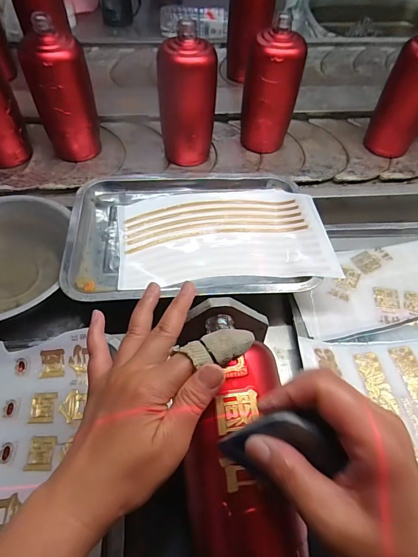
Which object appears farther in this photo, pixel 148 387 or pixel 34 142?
pixel 34 142

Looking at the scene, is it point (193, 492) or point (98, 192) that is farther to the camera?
point (98, 192)

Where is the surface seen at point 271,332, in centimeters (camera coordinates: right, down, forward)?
(7.7, 6.7, 43.9)

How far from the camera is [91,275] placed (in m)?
0.421

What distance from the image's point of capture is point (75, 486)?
216 millimetres

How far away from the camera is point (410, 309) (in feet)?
1.525

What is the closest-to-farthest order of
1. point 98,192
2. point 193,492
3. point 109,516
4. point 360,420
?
point 360,420, point 109,516, point 193,492, point 98,192

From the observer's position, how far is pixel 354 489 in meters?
0.184

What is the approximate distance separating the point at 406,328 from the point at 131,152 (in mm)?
499

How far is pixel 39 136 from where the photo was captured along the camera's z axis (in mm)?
621

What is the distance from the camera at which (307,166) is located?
592 mm

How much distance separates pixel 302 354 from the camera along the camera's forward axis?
1.306 feet

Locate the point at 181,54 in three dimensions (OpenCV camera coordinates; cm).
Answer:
(-3.5, -29.4, 46.5)

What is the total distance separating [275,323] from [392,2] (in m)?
1.223

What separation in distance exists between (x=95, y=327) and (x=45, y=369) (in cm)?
13.9

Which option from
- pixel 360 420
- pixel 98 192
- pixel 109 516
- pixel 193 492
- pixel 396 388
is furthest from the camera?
pixel 98 192

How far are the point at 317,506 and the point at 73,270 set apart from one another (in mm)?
341

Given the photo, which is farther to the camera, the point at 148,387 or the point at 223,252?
the point at 223,252

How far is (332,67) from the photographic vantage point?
0.795 meters

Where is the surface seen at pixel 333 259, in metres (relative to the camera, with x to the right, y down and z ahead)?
(0.147, -0.022, 0.418)

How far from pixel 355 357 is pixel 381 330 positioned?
0.058m

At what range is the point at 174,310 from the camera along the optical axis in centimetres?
28.3

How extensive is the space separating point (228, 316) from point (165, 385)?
100mm
